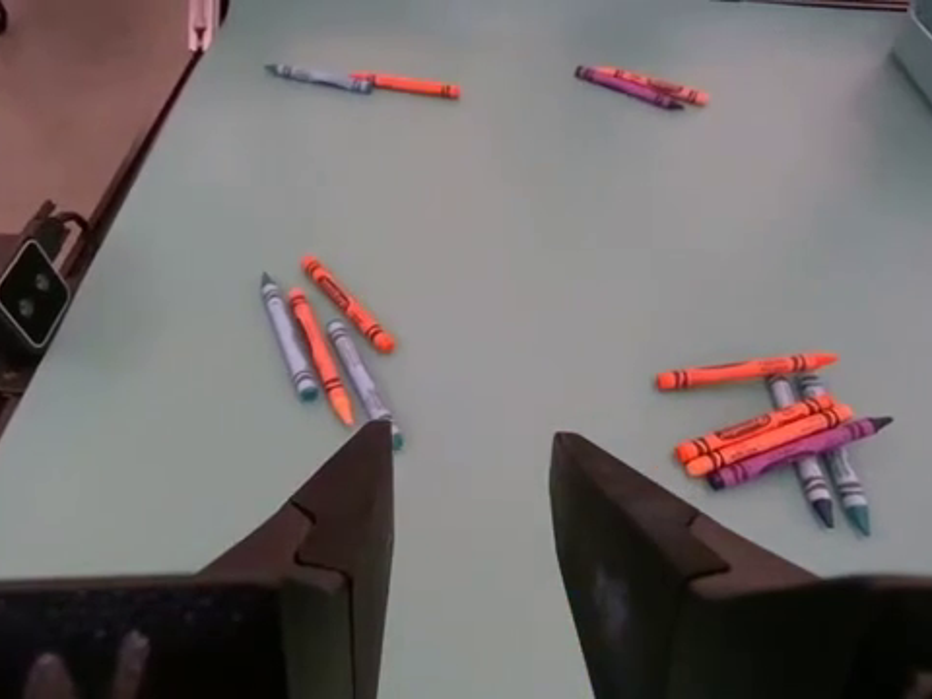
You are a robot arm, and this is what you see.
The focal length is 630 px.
Query: State whether the purple crayon near (857, 430) appears left or right of the gripper.
a: left
b: right
Result: b
Query: Depth to the orange-red crayon near (360, 317), please.
a: 20.3 centimetres
b: 34.1 centimetres
Result: b
Query: how far is the purple crayon near (857, 430) in front of gripper along the direction its pointing
a: 9.0 centimetres
b: 16.3 centimetres
Result: b
Query: left or right for the orange-red crayon near (360, 317)
a: left
b: right
Result: a
